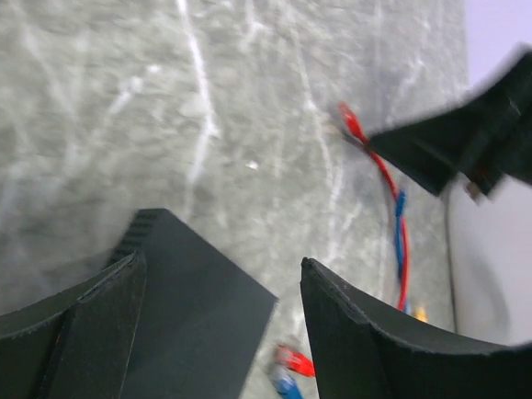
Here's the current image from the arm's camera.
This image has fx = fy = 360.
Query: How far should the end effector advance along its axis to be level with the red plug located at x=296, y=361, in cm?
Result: 1.0 cm from the fingertips.
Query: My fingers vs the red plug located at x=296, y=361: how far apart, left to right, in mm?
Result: That's 51 mm to the right.
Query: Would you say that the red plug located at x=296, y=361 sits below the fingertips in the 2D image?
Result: Yes.
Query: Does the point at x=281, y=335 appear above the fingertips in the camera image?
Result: No.
